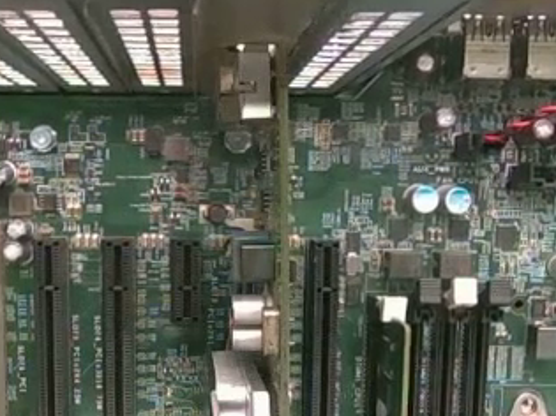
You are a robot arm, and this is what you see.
> Depth-wise, the green motherboard at <149, 189> or the surface at <205, 67>: which comes first?
the surface at <205, 67>
> Less than 52 centimetres between the lens and the surface at <442, 154>?
yes
> Distance of the surface at <87, 256> from the lens in centimeters? Roughly is fine. Don't use digits.
twenty-one centimetres
> Can you tell how far the surface at <293, 115> is from the camera in centimeters? Roughly is fine. Don't use digits.
twenty-one centimetres
